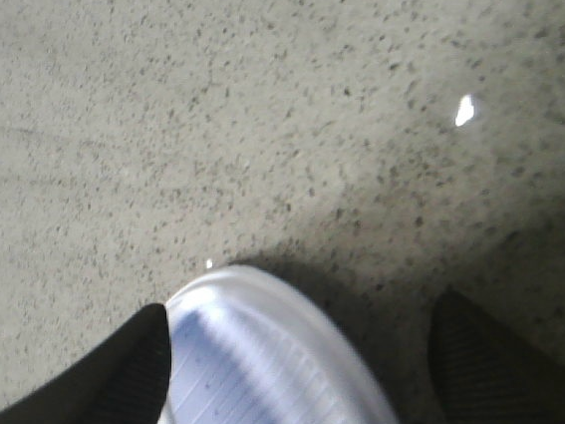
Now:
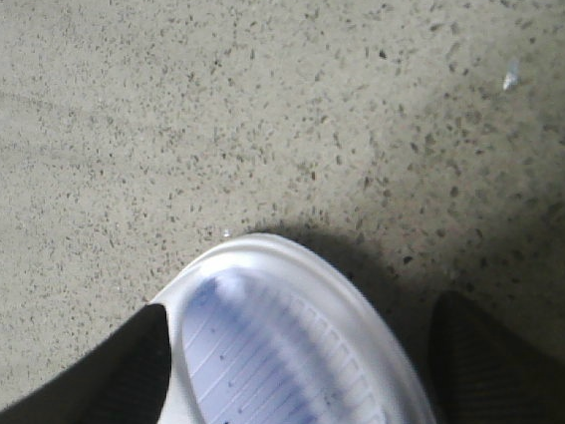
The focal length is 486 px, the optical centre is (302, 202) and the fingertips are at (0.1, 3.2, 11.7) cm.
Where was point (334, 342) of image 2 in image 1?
[309, 372]
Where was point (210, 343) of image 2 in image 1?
[195, 373]
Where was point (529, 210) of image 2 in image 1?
[488, 238]
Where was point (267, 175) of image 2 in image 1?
[246, 207]
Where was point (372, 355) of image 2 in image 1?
[344, 384]
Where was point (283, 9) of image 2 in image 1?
[254, 49]
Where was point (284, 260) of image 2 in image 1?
[259, 293]
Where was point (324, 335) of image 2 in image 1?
[299, 366]
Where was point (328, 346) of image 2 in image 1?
[303, 376]
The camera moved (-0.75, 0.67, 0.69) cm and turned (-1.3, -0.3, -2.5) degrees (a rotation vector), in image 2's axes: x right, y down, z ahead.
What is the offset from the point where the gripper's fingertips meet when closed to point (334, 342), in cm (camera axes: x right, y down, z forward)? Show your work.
Same point in image 1: (309, 372)
Lens distortion: small
With the camera's turn undone = (309, 372) rotated by (1.3, 0.3, 2.5) degrees = (304, 360)
Parallax in x = 304 - 334 = -30 px
Pixels from centre = 304 - 302 = 2 px
Depth = (focal length * move right - pixels from centre * move ahead) / parallax = (486 * (-0.75) - 2 * 0.69) / (-30) = (-364.5 - 1.38) / (-30) = -365.88 / (-30) = 12.2 cm
Right of the camera = (x - centre x) * depth / focal length = (334 - 302) * 12.2 / 486 = 0.8 cm
Down from the camera = (y - centre y) * depth / focal length = (342 - 202) * 12.2 / 486 = 3.5 cm
From the fingertips = (right, down, depth) - fingertips = (0.8, 3.5, 12.2) - (0.1, 3.2, 11.7) = (0.7, 0.3, 0.5) cm
If I closed now, would that point be between the fingertips? yes
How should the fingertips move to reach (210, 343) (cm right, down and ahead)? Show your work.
Same point in image 1: (195, 373)
Lens distortion: small
With the camera's turn undone = (195, 373) rotated by (1.3, 0.3, 2.5) degrees = (191, 356)
Parallax in x = 191 - 210 = -19 px
Pixels from centre = 191 - 302 = -111 px
Depth = (focal length * move right - pixels from centre * move ahead) / parallax = (486 * (-0.75) - (-111) * 0.69) / (-19) = (-364.5 - (-76.59)) / (-19) = -287.91 / (-19) = 15.2 cm
Right of the camera = (x - centre x) * depth / focal length = (210 - 302) * 15.2 / 486 = -2.9 cm
Down from the camera = (y - centre y) * depth / focal length = (343 - 202) * 15.2 / 486 = 4.4 cm
From the fingertips = (right, down, depth) - fingertips = (-2.9, 4.4, 15.2) - (0.1, 3.2, 11.7) = (-3.0, 1.2, 3.5) cm
If I closed now, would that point be between the fingertips? no
